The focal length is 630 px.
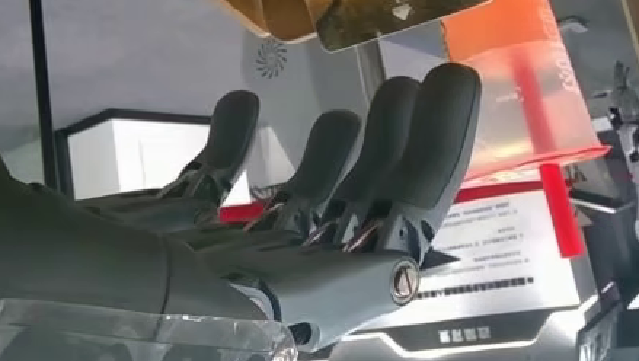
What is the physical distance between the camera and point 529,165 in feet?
1.132

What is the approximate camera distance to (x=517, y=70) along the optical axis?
0.340 meters

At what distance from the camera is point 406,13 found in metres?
0.170

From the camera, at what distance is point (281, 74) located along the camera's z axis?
1373 mm
